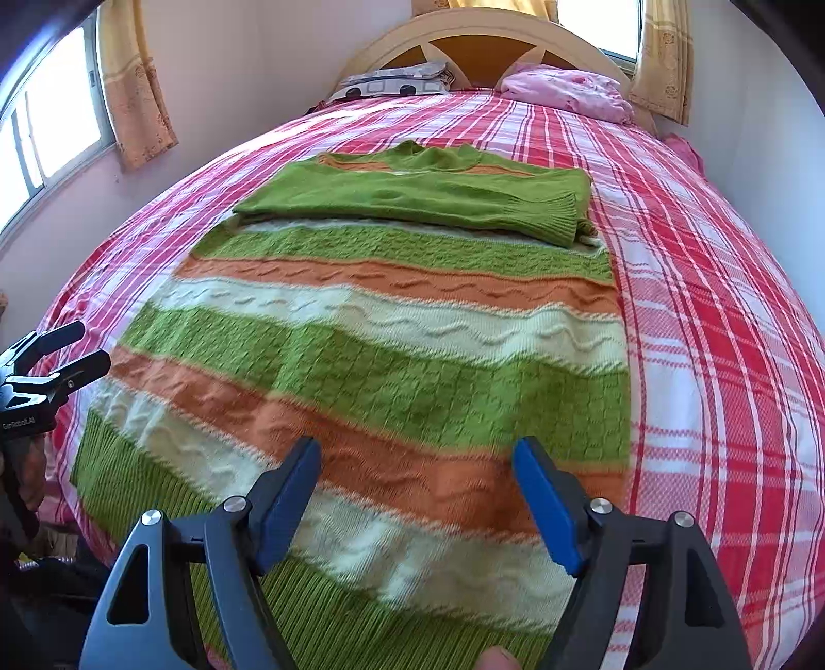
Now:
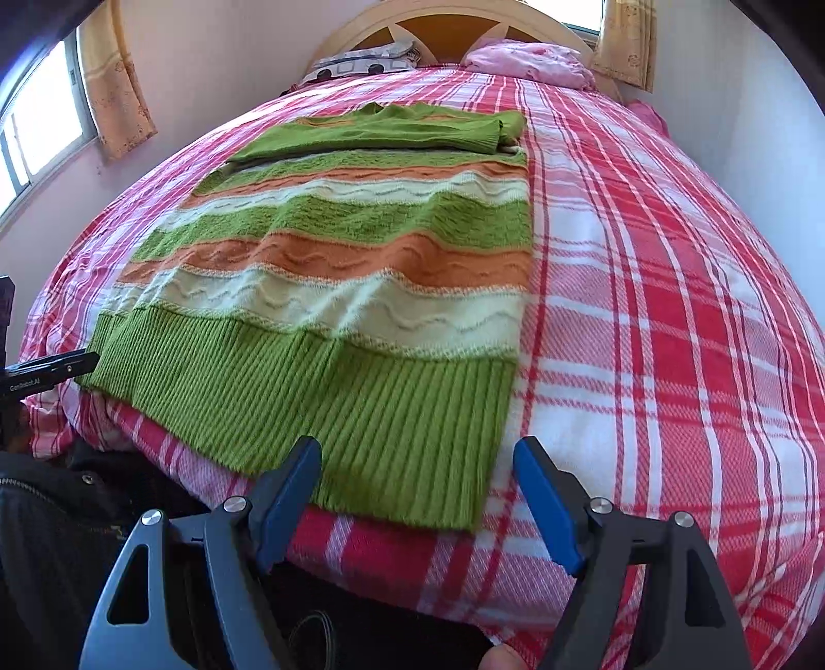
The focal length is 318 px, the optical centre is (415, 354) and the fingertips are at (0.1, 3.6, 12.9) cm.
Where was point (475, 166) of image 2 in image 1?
[558, 288]
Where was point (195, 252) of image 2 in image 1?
[185, 385]
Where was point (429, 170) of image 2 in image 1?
[497, 286]
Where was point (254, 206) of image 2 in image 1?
[259, 314]
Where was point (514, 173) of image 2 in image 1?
[605, 301]
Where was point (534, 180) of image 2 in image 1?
[624, 305]
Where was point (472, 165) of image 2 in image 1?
[553, 284]
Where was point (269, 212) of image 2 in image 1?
[277, 335]
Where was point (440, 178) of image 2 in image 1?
[514, 308]
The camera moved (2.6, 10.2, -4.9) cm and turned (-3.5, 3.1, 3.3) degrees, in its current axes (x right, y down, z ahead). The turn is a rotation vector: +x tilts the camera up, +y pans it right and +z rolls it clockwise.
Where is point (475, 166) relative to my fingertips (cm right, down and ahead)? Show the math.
In image 1: (558, 288)
Lens distortion: too large to triangulate
Depth: about 22.8 cm
Right of the camera: about 5.1 cm
Down from the camera: about -15.7 cm
From the fingertips = (right, down, depth) - fingertips = (5.1, -15.7, 22.8) - (0.1, 3.6, 12.9) = (5.0, -19.3, 9.9) cm
Between the fingers? no
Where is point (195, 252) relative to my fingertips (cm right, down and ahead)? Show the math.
In image 1: (185, 385)
Lens distortion: too large to triangulate
Depth: about 20.6 cm
Right of the camera: about -18.2 cm
Down from the camera: about -8.4 cm
From the fingertips = (right, down, depth) - fingertips = (-18.2, -8.4, 20.6) - (0.1, 3.6, 12.9) = (-18.3, -12.0, 7.7) cm
Between the fingers? no
